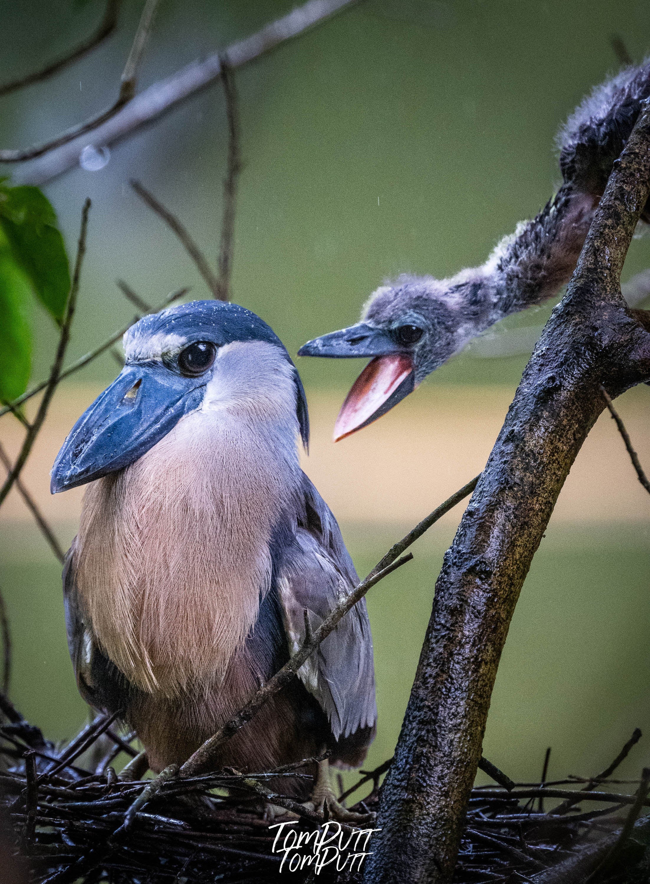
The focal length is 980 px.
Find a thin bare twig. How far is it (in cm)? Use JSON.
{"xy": [294, 659], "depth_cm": 45.1}
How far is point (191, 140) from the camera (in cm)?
58.6
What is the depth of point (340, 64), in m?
0.565
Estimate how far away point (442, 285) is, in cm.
53.6
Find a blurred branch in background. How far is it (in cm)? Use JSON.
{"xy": [229, 181], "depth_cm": 56.7}
